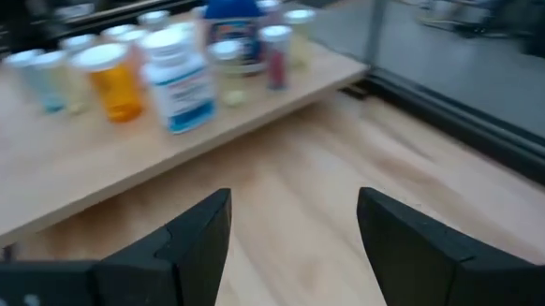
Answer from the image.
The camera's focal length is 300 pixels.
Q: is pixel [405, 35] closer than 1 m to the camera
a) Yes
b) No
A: b
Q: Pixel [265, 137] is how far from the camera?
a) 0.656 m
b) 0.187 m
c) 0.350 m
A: c
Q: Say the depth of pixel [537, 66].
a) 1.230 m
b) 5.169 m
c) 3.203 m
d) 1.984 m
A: d
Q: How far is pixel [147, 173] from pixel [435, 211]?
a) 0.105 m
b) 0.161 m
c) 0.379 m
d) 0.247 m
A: d
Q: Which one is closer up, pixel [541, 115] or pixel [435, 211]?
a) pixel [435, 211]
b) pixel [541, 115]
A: a
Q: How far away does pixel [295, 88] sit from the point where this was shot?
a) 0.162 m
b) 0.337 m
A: b
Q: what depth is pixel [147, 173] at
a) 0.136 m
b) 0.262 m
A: b
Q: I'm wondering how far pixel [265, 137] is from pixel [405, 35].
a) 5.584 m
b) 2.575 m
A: b
